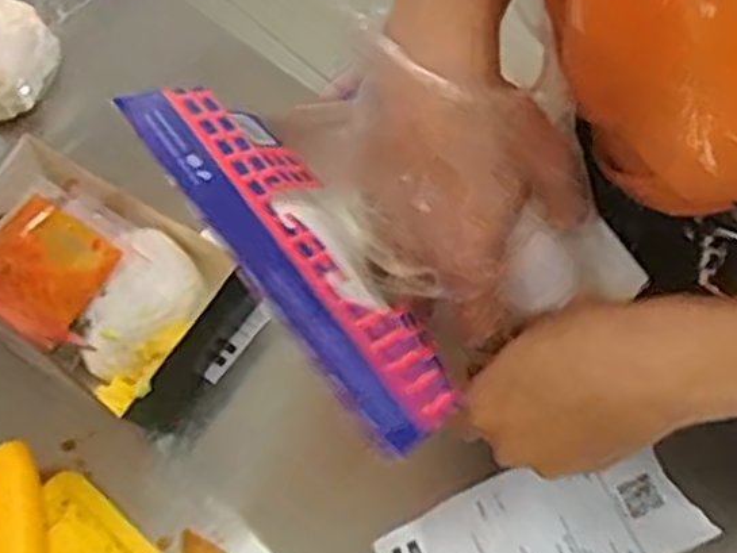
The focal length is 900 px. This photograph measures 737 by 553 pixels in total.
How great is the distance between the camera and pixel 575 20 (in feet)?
1.127

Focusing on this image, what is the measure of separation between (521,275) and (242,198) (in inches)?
5.14

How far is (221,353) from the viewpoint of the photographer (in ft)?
1.853

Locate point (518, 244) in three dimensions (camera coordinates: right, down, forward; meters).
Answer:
(0.069, -0.015, 0.396)

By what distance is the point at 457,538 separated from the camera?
487mm

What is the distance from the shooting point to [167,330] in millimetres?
535

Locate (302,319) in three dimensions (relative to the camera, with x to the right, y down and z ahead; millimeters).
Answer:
(-22, 15, 331)

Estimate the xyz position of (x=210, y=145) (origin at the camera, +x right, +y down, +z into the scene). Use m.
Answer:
(-0.062, -0.053, 0.372)

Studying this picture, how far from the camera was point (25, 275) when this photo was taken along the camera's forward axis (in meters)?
0.544

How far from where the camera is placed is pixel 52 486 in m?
0.525

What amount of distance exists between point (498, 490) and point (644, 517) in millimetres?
82

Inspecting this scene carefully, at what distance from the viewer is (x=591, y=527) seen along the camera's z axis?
0.485m

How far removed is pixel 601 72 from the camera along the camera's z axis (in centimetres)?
34.7

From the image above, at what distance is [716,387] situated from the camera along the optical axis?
338 mm
